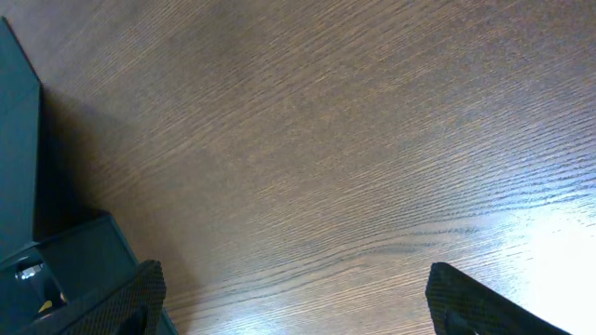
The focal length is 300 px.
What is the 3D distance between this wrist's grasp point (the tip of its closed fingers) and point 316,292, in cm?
22.6

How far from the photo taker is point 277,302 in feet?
1.03

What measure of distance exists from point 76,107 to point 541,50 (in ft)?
1.42

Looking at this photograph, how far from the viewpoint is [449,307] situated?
0.08 meters

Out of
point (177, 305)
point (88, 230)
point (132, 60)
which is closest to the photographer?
point (132, 60)

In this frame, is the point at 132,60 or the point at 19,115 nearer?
the point at 132,60

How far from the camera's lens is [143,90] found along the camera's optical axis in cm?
30.2

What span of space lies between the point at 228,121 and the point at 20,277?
38.6 cm

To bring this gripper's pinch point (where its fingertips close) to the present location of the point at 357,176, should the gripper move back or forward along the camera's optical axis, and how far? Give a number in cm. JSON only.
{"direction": "forward", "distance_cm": 16.9}

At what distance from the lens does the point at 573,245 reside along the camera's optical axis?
23.0 cm

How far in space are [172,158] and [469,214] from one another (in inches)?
11.06

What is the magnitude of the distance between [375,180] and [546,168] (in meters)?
0.12

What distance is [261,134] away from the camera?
27.9 centimetres

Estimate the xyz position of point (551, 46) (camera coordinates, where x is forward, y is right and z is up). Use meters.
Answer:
(0.207, 0.178, 0.083)

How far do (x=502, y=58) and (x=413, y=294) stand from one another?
20.7 centimetres

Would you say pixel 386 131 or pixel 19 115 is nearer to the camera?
pixel 386 131

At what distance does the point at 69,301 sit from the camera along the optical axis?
28.0 centimetres

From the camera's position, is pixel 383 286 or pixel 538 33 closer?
pixel 538 33

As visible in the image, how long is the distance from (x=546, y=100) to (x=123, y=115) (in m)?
0.38

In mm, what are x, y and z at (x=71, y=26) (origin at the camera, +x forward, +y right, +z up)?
(309, -232, 145)

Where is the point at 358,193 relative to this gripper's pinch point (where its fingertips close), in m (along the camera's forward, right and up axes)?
(0.172, 0.055, 0.011)

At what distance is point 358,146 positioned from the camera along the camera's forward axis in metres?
0.26

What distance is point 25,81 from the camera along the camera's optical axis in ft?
1.11

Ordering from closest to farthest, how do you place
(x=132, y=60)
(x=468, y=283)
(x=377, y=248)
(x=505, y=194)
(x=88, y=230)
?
(x=468, y=283)
(x=505, y=194)
(x=377, y=248)
(x=132, y=60)
(x=88, y=230)

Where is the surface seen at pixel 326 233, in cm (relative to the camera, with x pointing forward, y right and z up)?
(28.3, 2.9, -6.2)

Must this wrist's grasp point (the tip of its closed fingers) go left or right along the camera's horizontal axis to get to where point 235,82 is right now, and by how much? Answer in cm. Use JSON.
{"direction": "left", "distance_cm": 5.5}

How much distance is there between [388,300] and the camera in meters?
0.28
